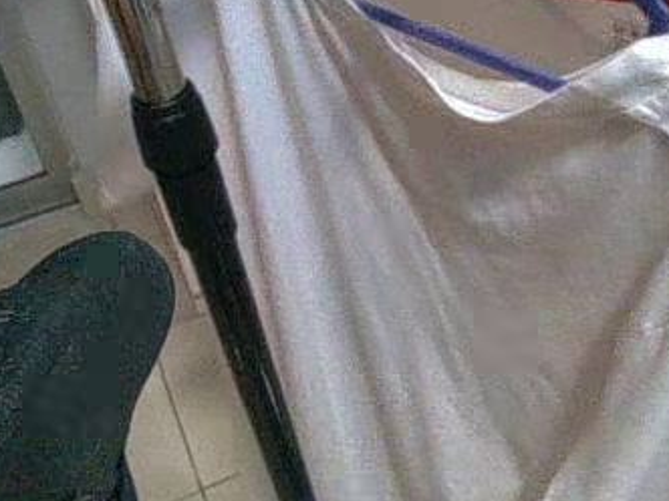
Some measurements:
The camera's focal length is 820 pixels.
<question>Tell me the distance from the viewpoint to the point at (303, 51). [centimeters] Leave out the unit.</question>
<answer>37.0</answer>
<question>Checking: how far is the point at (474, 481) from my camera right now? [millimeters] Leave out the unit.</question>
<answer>520</answer>
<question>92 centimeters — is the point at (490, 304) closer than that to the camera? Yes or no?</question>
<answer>Yes</answer>
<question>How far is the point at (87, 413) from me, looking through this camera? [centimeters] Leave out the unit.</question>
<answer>7.8</answer>
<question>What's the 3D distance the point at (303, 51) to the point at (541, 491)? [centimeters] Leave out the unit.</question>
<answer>31.4</answer>
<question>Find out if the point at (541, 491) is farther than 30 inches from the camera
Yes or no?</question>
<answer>No</answer>
